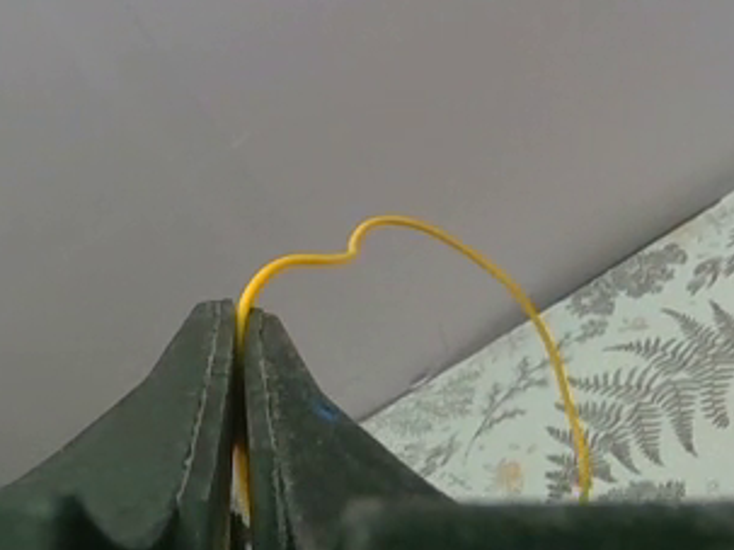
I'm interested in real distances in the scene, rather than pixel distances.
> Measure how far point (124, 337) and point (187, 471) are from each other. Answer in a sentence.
That's roughly 536mm.
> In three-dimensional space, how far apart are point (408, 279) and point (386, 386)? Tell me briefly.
86mm or so.
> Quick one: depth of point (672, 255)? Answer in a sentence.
That's 641mm.
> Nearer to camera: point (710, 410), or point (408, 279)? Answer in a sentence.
Pretty sure it's point (710, 410).
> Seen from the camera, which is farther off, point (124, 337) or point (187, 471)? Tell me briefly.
Looks like point (124, 337).
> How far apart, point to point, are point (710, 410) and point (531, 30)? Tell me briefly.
Best guess: 234mm.
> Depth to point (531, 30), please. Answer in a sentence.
It's roughly 561mm from the lens.
